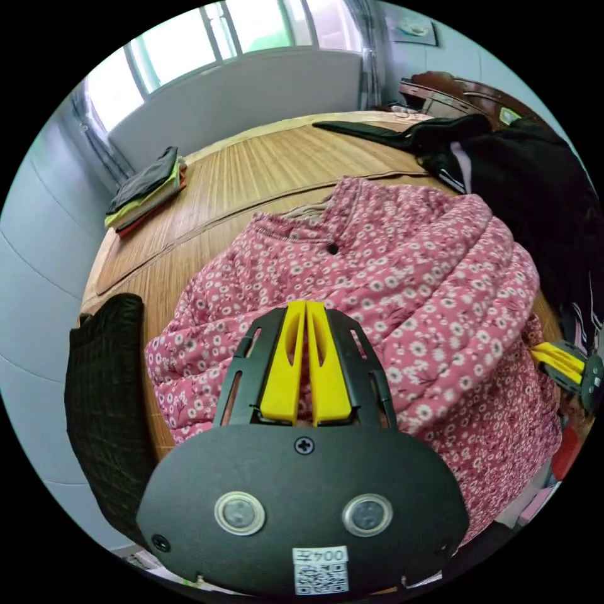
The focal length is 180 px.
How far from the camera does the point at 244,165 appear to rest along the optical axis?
39.4 centimetres

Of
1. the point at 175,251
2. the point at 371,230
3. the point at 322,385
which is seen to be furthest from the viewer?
the point at 175,251

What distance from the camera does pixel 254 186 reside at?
32.5cm

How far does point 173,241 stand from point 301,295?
31.2 cm

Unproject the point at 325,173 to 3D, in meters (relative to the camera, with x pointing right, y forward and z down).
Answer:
(0.047, 0.315, -0.288)

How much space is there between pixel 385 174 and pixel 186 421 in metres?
0.513

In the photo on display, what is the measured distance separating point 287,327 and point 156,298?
0.288 metres

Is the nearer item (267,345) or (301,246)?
(267,345)

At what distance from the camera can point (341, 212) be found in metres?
0.217

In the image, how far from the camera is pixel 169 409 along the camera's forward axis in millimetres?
119

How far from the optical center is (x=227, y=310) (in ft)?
0.581

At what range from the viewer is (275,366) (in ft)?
0.254

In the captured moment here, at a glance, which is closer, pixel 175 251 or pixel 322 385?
pixel 322 385

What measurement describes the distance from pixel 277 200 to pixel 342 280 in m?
0.216

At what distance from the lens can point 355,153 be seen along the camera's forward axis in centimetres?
35.3

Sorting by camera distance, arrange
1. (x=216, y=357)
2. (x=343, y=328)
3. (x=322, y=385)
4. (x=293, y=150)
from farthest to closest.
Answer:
(x=293, y=150), (x=216, y=357), (x=343, y=328), (x=322, y=385)

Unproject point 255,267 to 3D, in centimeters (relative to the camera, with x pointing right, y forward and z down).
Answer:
(-5.6, 20.0, -4.7)

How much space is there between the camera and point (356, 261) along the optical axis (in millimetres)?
201

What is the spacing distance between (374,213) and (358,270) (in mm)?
92

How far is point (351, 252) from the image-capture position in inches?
8.11

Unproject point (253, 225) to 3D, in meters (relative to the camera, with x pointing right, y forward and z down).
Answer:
(-0.069, 0.225, -0.114)

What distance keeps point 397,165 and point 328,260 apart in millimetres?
374

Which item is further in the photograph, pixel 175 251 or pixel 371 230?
pixel 175 251
